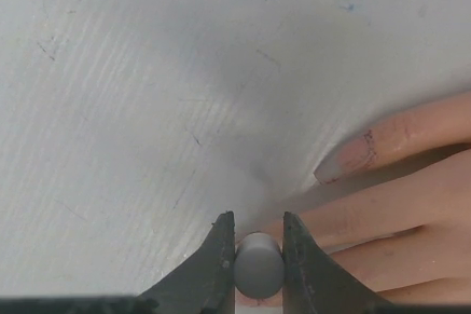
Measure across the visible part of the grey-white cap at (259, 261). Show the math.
True span: about 1.9 cm
Opposite edges: (259, 233), (259, 298)
Span in pixels = 298 - 233 = 65 px
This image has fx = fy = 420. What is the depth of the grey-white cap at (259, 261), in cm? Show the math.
Distance from the camera = focal length * true span / span in pixels = 420 * 1.9 / 65 = 12.3 cm
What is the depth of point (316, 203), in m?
0.173
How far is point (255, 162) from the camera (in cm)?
17.0
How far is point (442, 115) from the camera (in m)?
0.150
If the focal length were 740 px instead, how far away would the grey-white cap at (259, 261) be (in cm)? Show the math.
Distance from the camera = focal length * true span / span in pixels = 740 * 1.9 / 65 = 21.6 cm
